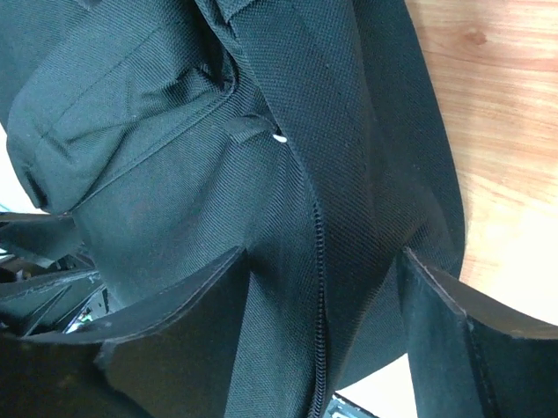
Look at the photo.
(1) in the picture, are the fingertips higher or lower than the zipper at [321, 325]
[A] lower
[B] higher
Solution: [B] higher
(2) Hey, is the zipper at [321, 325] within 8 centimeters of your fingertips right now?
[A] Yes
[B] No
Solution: [A] Yes
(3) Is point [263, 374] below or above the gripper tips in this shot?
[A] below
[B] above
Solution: [A] below
